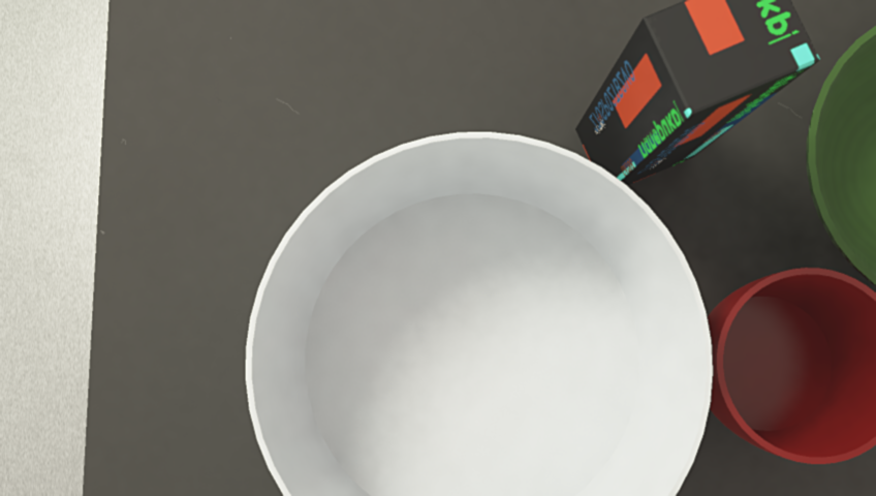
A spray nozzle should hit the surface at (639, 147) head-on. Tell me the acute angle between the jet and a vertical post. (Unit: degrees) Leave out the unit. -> 90
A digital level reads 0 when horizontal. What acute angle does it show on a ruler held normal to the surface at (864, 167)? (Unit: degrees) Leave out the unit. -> 88
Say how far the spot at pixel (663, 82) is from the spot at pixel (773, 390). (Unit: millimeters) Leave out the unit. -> 185
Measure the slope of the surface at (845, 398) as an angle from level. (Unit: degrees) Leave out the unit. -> 81
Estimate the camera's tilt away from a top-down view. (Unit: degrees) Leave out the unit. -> 7
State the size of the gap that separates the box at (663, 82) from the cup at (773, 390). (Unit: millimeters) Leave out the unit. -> 62
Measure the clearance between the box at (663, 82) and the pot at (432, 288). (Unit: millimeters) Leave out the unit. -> 10
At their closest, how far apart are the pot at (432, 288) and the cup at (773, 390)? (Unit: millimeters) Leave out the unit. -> 6
